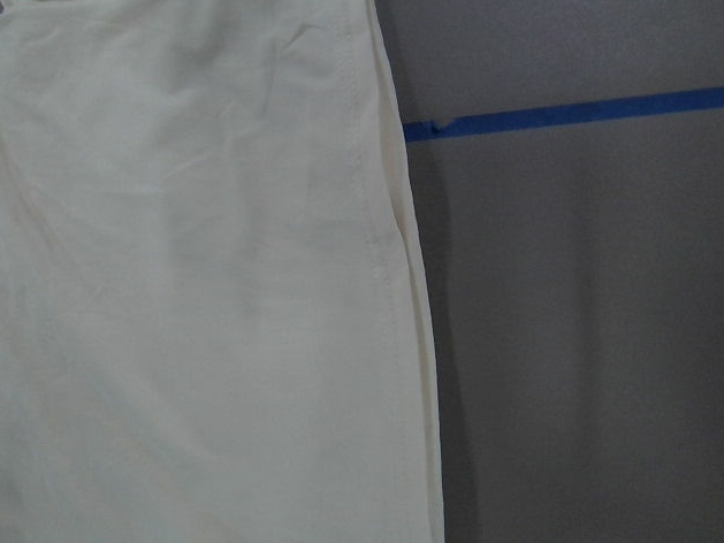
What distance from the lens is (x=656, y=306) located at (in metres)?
0.259

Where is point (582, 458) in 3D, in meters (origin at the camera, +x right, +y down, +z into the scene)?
(0.111, 0.094, 0.267)

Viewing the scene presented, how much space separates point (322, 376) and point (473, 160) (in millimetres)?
140

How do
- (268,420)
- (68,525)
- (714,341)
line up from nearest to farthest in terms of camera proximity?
(714,341), (268,420), (68,525)

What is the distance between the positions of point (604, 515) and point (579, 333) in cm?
9.2

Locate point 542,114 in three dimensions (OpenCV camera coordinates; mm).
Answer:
(92, -80, 269)

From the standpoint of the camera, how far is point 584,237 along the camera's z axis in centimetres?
26.5

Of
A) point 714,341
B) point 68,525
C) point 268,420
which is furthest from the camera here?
point 68,525

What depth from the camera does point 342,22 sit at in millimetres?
290

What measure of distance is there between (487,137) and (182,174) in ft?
0.561

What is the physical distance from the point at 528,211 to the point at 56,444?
30.9cm

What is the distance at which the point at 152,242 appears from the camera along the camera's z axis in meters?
0.307

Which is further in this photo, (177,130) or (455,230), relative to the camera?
(177,130)

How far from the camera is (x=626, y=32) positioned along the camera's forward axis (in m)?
0.259

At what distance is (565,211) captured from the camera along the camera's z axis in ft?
0.875

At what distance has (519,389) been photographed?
27.3 centimetres

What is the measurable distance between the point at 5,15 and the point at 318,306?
0.914 ft

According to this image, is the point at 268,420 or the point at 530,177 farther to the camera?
the point at 268,420

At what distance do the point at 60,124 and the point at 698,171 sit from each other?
35.7 centimetres

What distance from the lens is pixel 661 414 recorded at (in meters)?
0.259

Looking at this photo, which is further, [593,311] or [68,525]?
[68,525]

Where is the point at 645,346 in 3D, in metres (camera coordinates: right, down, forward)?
(0.138, 0.037, 0.260)

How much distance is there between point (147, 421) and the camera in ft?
1.023
